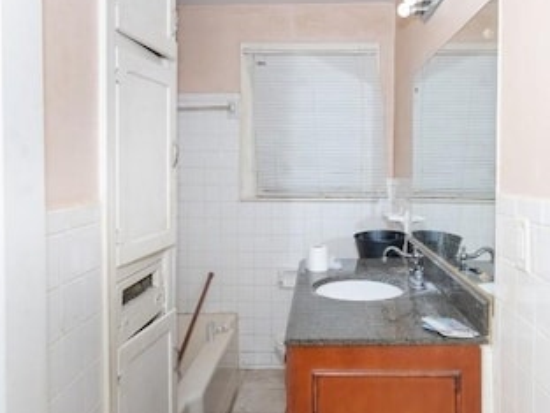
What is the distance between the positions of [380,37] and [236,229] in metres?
1.53

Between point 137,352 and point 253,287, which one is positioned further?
point 253,287

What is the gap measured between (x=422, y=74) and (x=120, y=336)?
1.65 m

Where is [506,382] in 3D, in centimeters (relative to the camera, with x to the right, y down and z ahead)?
(61, 45, 125)

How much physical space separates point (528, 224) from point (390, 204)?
202 cm

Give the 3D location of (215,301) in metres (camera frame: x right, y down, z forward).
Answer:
(-0.36, 0.60, 3.30)

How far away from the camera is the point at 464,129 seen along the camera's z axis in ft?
5.25

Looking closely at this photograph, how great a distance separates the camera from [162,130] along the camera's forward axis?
64.1 inches

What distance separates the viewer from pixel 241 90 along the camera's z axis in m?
3.20

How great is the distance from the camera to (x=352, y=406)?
4.72 ft

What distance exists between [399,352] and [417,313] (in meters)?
0.28

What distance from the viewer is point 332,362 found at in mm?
1446

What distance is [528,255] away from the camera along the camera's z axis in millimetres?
1088

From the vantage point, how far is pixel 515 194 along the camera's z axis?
117 centimetres

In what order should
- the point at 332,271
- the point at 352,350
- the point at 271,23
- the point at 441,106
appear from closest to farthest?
the point at 352,350, the point at 441,106, the point at 332,271, the point at 271,23

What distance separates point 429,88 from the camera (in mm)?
2064

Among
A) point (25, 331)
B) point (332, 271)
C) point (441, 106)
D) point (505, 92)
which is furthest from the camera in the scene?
point (332, 271)

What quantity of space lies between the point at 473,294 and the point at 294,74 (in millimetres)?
2075

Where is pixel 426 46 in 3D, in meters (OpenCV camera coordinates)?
(0.70, -0.73, 2.17)

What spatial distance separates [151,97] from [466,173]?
1.03 m

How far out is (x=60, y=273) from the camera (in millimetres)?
1077

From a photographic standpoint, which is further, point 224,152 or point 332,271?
point 224,152

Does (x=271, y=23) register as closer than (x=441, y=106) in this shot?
No
